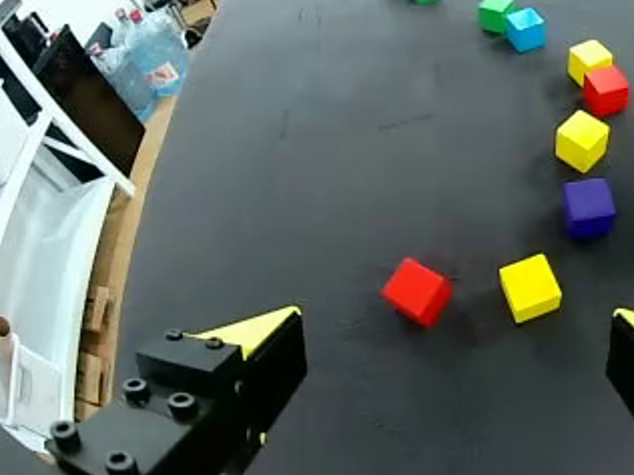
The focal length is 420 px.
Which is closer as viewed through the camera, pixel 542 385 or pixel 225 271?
pixel 542 385

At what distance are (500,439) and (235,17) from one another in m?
0.678

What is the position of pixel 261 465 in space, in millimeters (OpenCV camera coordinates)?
(-52, 165, 277)

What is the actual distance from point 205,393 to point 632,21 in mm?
493

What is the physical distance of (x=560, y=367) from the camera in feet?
0.731

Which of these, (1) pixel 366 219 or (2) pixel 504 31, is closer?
(1) pixel 366 219

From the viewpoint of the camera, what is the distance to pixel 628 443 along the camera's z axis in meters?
0.181

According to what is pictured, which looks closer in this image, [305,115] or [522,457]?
[522,457]

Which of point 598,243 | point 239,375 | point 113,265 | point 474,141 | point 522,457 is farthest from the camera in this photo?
point 113,265

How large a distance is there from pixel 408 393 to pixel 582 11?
16.82 inches

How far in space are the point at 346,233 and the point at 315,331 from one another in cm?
8.2

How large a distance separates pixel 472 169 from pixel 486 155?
0.018 m

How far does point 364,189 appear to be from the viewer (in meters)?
0.349

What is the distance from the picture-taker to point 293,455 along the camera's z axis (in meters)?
0.271

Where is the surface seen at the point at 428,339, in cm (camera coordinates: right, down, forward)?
(7.0, 6.9, 27.0)

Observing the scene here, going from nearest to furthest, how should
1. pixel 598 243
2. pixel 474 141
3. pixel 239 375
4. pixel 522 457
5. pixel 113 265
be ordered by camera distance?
pixel 239 375, pixel 522 457, pixel 598 243, pixel 474 141, pixel 113 265

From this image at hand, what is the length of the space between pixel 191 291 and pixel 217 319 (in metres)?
0.044

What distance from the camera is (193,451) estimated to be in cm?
6.7

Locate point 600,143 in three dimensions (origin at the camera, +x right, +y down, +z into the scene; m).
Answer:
(0.205, -0.065, 0.252)

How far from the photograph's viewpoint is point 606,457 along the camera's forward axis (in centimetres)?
18.4

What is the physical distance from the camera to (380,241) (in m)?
0.320

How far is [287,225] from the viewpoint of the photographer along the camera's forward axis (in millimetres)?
365

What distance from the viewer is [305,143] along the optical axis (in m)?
0.404
